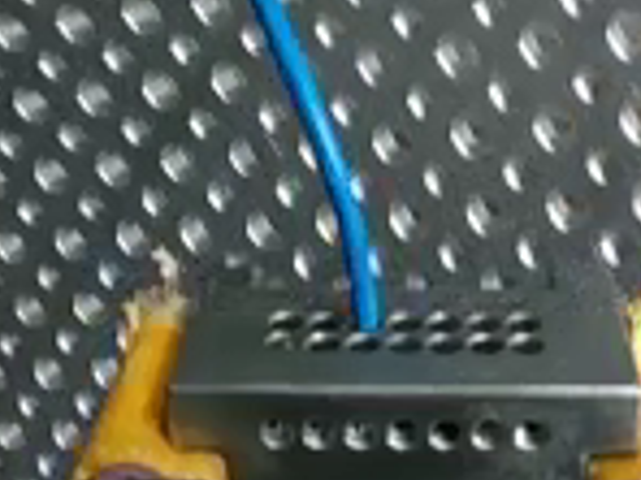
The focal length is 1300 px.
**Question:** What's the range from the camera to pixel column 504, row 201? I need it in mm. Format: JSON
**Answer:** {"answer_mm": 305}

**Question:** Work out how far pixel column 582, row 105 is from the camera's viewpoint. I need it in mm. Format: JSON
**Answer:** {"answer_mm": 289}

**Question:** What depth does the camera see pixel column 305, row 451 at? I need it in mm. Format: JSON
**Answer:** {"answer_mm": 114}

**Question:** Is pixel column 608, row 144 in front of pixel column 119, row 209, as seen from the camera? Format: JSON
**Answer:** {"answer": true}

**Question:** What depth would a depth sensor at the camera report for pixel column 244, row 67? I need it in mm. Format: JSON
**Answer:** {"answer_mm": 318}

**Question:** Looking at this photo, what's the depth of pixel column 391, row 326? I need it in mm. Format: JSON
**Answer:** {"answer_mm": 119}

